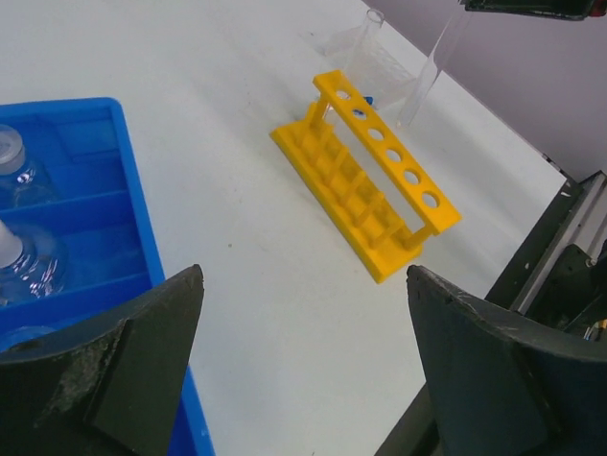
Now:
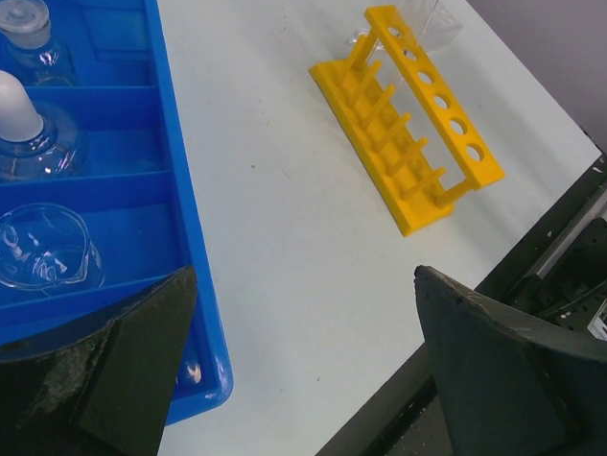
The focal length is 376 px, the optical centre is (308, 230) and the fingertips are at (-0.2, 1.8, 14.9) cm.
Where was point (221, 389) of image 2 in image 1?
out of view
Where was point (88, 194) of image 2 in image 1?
[72, 303]
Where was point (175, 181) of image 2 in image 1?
[150, 283]
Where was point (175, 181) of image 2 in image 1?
[151, 283]
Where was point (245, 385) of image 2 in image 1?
out of view
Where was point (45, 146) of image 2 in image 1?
[27, 264]
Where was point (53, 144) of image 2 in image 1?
[34, 260]
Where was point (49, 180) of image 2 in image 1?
[33, 300]
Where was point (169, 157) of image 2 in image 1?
[143, 262]
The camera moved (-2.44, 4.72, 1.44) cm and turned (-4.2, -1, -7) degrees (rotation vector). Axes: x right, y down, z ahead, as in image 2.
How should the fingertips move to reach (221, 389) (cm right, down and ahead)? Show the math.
In image 1: out of view, so can't triangulate
Depth ≈ 22.2 cm
Right of the camera = (x - centre x) × depth / focal length = (221 - 308) × 22.2 / 376 = -5.1 cm
Down from the camera = (y - centre y) × depth / focal length = (389 - 230) × 22.2 / 376 = 9.4 cm
From the fingertips = (right, down, depth) - fingertips = (-5.1, 9.4, 22.2) - (-0.2, 1.8, 14.9) = (-4.9, 7.6, 7.3) cm
Between the fingers? no
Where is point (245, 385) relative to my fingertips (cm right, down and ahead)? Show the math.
In image 1: out of view, so can't triangulate
Depth ≈ 30.8 cm
Right of the camera = (x - centre x) × depth / focal length = (245 - 308) × 30.8 / 376 = -5.2 cm
Down from the camera = (y - centre y) × depth / focal length = (385 - 230) × 30.8 / 376 = 12.7 cm
From the fingertips = (right, down, depth) - fingertips = (-5.2, 12.7, 30.8) - (-0.2, 1.8, 14.9) = (-5.0, 10.9, 15.9) cm
Between the fingers? no
